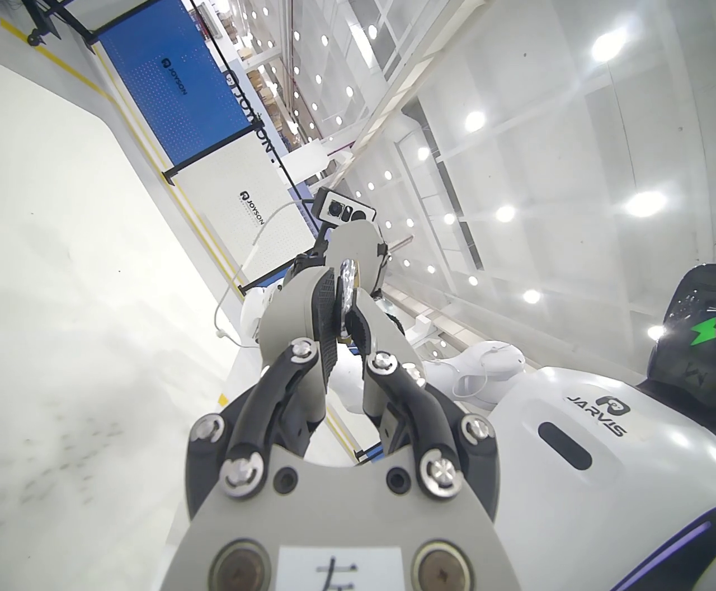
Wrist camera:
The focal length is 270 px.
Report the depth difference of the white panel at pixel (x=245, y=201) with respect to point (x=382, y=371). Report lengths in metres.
2.73 meters.

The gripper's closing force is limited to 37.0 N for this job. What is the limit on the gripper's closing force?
37.0 N

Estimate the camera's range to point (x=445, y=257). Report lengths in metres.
6.11 meters.

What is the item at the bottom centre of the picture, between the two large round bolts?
A white label with a black character

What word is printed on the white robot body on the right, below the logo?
JARVIS

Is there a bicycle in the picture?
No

